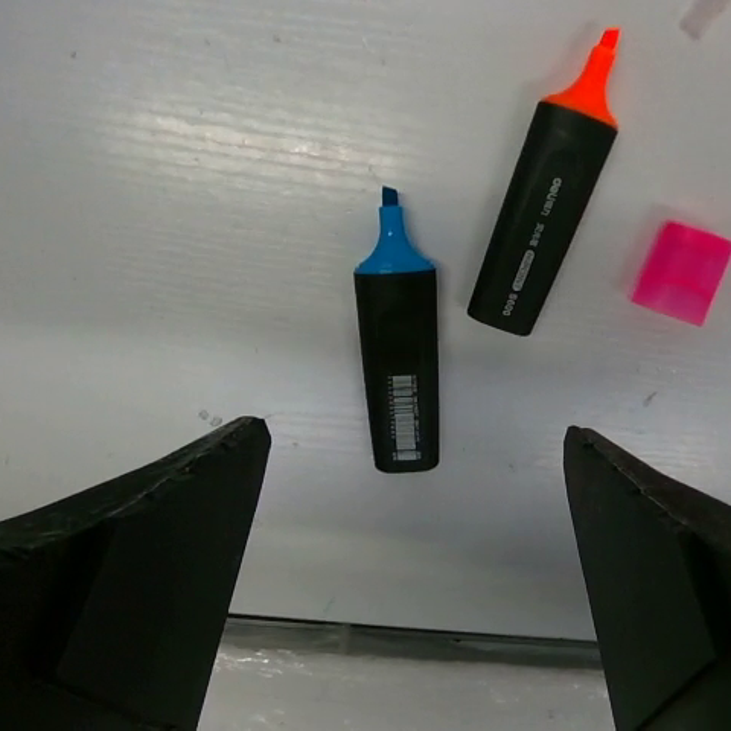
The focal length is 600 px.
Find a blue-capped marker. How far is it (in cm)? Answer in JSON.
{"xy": [396, 285], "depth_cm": 19.4}
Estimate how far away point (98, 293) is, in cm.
20.6
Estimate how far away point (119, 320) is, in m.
0.209
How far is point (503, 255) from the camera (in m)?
0.198
